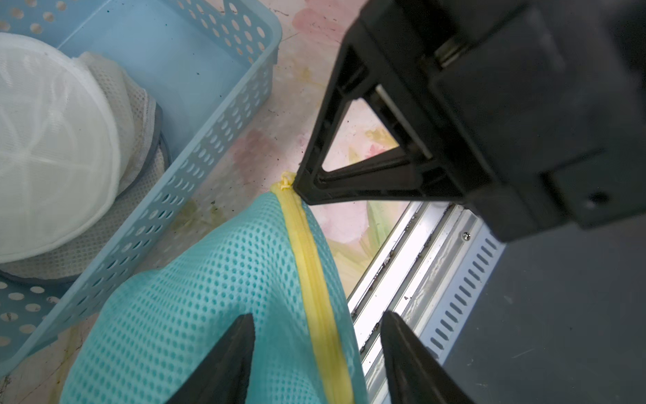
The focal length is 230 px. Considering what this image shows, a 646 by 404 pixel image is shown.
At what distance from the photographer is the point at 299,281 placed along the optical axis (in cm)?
9.7

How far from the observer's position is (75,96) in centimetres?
17.8

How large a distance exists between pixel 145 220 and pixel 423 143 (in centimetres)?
19.4

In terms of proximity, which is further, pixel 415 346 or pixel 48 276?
pixel 48 276

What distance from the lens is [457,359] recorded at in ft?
0.916

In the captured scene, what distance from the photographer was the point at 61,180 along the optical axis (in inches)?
7.21

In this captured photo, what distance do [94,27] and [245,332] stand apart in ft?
1.111

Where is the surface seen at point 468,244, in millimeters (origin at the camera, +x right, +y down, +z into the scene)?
(180, 49, 296)

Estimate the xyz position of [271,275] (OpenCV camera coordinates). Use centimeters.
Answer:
(-2.2, 2.9, 10.0)

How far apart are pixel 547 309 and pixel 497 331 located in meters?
0.077

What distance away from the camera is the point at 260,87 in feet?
0.726

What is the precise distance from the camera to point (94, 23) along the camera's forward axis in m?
0.235

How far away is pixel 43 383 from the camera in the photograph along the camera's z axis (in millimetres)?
207

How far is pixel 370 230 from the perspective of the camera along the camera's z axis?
276 millimetres

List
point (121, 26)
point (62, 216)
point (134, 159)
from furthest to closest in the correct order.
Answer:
1. point (121, 26)
2. point (134, 159)
3. point (62, 216)

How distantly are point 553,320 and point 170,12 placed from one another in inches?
22.64

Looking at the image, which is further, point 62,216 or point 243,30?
point 243,30
